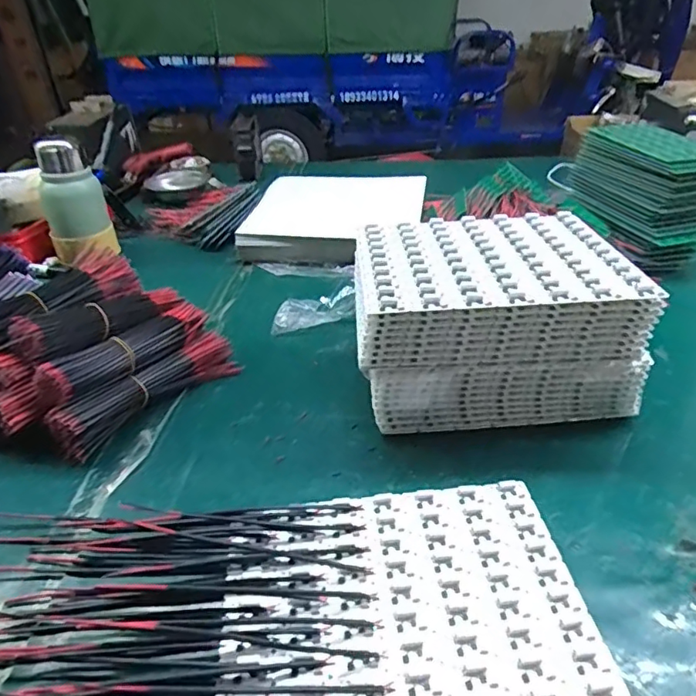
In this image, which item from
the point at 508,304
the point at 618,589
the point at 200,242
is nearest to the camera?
the point at 618,589

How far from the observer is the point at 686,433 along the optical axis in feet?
1.681

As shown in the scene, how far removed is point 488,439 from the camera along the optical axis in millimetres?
505

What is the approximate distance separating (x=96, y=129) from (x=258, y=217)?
40.2cm

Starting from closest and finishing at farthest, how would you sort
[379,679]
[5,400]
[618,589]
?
[379,679]
[618,589]
[5,400]

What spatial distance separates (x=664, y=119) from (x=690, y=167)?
44.5 cm

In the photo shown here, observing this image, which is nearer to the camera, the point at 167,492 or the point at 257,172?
the point at 167,492

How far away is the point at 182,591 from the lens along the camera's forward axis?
1.262 feet

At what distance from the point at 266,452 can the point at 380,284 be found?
186 mm

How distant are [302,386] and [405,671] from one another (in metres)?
0.307

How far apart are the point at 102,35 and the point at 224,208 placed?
1.760 m

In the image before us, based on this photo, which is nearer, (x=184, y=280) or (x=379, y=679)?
(x=379, y=679)

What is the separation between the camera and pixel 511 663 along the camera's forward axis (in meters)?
0.340

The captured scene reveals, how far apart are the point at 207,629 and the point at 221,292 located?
483 mm

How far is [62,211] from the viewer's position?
30.54 inches

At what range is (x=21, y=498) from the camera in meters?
0.468

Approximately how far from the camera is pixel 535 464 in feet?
1.577

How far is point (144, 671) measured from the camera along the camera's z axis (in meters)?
0.343

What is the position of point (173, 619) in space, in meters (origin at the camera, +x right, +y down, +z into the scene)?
(-0.118, 0.183, 0.368)

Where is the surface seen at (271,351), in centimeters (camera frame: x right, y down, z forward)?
(-9.2, 0.4, 65.3)

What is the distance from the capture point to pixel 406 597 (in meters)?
0.380

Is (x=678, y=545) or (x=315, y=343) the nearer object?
(x=678, y=545)

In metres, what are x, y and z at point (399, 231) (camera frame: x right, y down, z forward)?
(0.053, -0.121, 0.569)
